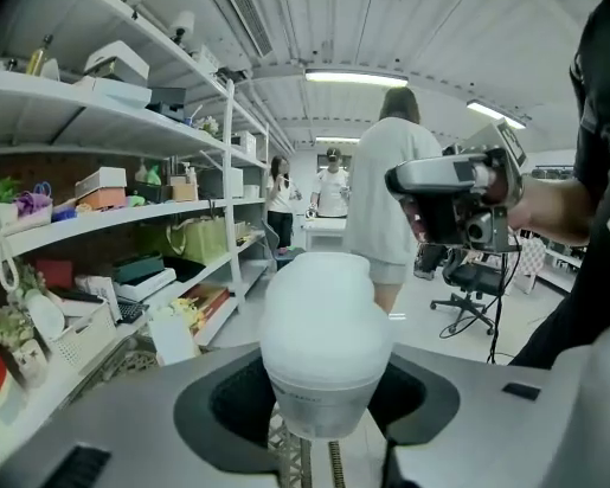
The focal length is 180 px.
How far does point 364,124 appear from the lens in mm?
3558

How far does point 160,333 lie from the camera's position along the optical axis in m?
0.316

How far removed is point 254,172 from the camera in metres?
2.178

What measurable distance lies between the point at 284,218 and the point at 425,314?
194.6 centimetres

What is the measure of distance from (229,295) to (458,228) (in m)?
1.645

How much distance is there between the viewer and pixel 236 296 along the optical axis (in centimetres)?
149.9

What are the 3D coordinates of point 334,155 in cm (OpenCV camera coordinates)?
(36.0, -112.1, 211.9)

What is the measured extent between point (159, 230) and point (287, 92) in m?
2.964

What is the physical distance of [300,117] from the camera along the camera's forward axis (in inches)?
140.97

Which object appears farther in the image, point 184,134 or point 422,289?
point 422,289

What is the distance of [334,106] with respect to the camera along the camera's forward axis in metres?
2.964

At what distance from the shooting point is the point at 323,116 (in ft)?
11.408

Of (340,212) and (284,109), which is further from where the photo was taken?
(284,109)

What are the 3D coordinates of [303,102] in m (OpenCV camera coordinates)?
(-0.062, -2.616, 2.840)

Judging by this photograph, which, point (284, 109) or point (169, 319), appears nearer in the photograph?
point (169, 319)

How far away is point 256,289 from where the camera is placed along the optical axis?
1998mm

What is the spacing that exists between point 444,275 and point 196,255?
6.419 ft

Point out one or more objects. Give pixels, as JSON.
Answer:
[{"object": "cotton swab container", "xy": [322, 328]}]
